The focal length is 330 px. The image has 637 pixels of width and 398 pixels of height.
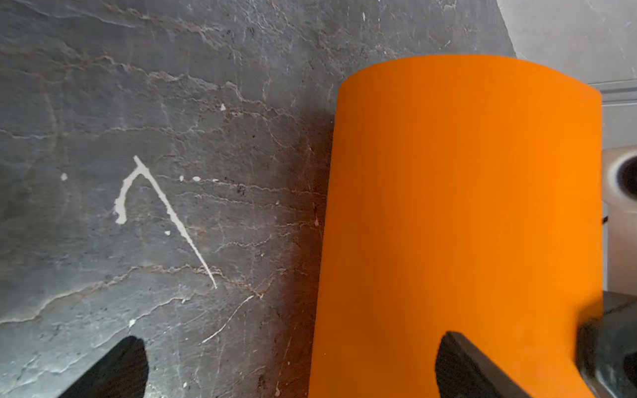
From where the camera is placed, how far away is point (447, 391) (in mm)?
96

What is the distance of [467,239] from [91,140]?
0.14m

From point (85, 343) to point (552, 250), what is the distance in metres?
0.17

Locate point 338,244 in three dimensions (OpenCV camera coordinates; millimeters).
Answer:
(9, 19, 157)

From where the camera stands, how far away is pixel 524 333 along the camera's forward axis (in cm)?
12.1

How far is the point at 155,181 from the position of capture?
134 mm

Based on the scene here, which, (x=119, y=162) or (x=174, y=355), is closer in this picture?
(x=119, y=162)

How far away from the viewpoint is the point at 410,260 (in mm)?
130

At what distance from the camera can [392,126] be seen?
0.14 metres

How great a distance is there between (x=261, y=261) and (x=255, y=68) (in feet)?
0.32

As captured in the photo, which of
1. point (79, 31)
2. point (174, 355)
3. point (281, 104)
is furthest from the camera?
point (281, 104)

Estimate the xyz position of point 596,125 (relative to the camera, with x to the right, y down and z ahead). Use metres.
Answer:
(0.110, -0.028, 0.140)

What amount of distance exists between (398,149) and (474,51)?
364 mm

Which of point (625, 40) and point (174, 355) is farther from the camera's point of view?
point (625, 40)

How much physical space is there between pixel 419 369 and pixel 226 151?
4.58 inches

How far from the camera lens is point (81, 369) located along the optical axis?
0.12 m

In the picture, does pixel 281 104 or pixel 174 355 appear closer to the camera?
pixel 174 355

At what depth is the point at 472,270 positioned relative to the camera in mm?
123

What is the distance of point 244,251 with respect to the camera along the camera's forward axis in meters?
0.17

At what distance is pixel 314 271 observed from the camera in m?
0.22

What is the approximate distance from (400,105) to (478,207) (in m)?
0.05

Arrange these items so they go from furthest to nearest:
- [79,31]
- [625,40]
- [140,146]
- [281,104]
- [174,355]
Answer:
[625,40], [281,104], [174,355], [140,146], [79,31]

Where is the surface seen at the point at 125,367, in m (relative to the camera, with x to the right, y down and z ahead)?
(-0.049, 0.039, 0.084)
